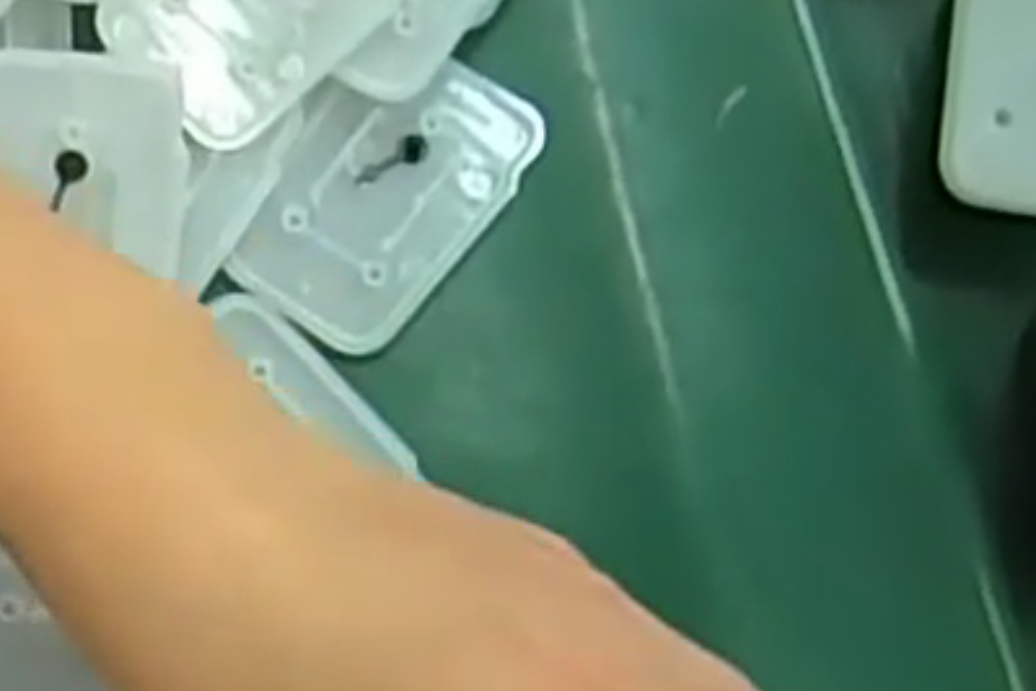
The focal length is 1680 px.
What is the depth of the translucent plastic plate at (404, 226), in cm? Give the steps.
Endpoints: (471, 68), (293, 321)
Real size ≈ 6.5 cm
Size in pixels = √((471 - 293)² + (321 - 68)²) = 309 px
Depth = focal length · real size / size in pixels = 1680 · 6.5 / 309 = 35.3 cm
